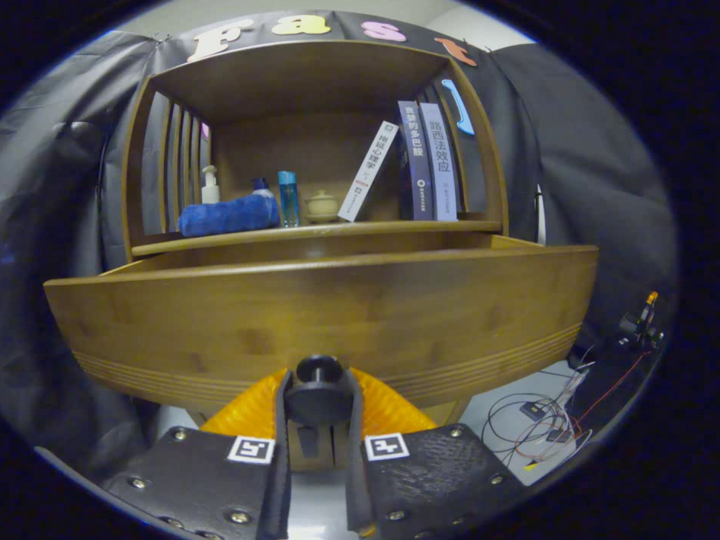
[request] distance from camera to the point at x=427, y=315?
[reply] Somewhere near 14.5 centimetres.
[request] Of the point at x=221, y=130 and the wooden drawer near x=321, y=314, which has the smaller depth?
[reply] The wooden drawer near x=321, y=314 is closer.
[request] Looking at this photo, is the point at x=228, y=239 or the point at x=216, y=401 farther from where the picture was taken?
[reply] The point at x=228, y=239, I'd say.
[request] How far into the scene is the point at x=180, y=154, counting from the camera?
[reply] It's about 37.6 centimetres away.
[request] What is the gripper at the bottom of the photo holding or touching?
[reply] A round, dark knob on the drawer
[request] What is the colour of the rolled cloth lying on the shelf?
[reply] Blue
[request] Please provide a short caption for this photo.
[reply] A robotic gripper at an open drawer beneath a wooden shelf of books and small items.
